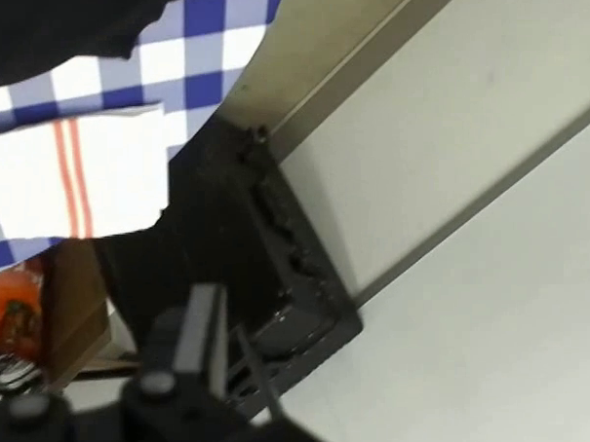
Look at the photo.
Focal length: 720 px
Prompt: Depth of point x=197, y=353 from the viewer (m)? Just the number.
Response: 0.13

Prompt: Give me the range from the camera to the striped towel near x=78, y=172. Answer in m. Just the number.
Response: 0.70

